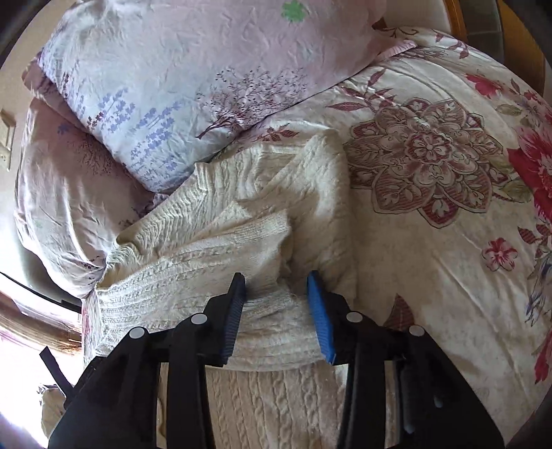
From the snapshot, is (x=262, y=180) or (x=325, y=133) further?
(x=262, y=180)

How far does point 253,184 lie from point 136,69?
6.72 inches

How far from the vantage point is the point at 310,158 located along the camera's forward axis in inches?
5.80

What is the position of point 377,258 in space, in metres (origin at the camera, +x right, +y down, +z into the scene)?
(0.061, 0.020, 0.115)

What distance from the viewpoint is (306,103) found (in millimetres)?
212

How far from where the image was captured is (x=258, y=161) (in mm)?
197

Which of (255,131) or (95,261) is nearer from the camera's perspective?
(255,131)

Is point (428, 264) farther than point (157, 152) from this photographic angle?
No

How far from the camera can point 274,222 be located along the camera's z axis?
0.466 ft

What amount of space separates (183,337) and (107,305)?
332 millimetres

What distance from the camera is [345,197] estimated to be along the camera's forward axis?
4.91 inches

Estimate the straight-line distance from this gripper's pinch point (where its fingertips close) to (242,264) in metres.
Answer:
0.032

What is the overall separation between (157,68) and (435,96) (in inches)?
10.39

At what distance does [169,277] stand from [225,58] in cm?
21.5

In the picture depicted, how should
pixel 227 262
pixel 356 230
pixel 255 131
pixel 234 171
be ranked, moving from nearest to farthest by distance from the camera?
pixel 356 230 → pixel 227 262 → pixel 234 171 → pixel 255 131

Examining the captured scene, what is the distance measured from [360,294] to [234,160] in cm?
18.1

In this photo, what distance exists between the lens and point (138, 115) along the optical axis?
6.79 inches

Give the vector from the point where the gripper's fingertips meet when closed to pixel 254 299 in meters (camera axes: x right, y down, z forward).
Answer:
(-0.013, 0.008, -0.009)

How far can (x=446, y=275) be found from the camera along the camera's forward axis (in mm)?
87

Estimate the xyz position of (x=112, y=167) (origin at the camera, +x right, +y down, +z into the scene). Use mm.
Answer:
(-246, -86, 242)

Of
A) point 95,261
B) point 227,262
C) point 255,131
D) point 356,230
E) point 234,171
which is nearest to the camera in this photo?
point 356,230

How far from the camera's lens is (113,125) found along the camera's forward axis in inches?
6.98

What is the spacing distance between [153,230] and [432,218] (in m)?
0.330

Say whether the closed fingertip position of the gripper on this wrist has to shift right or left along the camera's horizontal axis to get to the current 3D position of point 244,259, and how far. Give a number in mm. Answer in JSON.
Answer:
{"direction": "left", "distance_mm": 23}

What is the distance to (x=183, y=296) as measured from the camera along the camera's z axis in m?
0.170

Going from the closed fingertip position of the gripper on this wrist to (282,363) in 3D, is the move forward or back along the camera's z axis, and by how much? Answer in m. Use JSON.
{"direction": "back", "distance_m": 0.023}

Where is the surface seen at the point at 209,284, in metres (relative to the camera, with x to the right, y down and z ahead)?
(-0.053, 0.049, 0.160)
